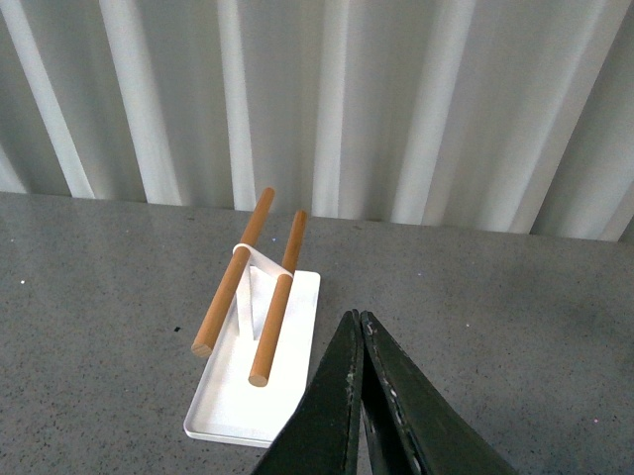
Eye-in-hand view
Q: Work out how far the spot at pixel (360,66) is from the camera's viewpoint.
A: 53.3 centimetres
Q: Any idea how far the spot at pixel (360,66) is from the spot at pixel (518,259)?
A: 38.2 centimetres
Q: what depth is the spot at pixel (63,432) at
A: 35.2 centimetres
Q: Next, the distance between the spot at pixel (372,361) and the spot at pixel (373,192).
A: 61.3 centimetres
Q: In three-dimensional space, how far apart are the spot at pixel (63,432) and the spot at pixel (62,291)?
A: 21.0 centimetres
